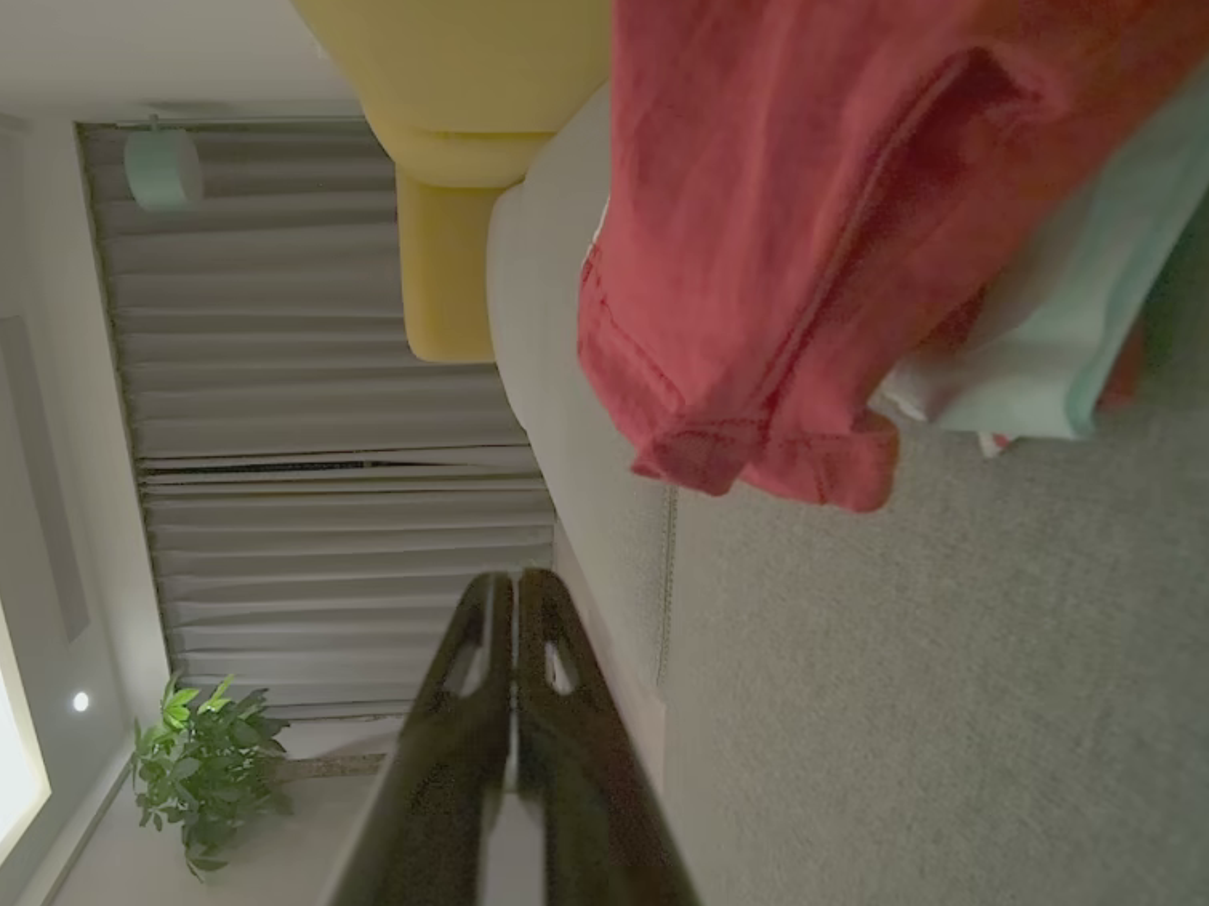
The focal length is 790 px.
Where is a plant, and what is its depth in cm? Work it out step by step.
Position in the image: (210, 751)
Edges: (209, 697), (216, 868)
Span in pixels = √((216 − 209)² + (868 − 697)²) = 171 px
Actual span ≈ 71.9 cm
Distance from the camera = focal length × actual span ÷ span in pixels = 790 × 71.9 ÷ 171 = 332.2 cm
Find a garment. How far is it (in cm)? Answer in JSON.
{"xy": [900, 55], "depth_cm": 11.2}
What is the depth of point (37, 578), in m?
3.43
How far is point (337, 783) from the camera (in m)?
3.66
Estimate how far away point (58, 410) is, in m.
3.58
